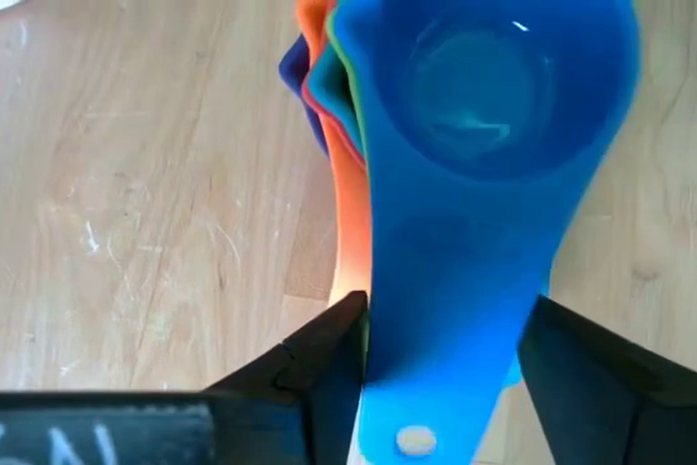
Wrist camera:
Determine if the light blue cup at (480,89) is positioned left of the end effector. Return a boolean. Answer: false
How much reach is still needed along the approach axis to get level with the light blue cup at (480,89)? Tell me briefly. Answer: 0.6 inches from the fingertips.
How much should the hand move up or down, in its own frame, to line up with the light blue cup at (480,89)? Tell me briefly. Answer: Target offset 2.1 inches up.
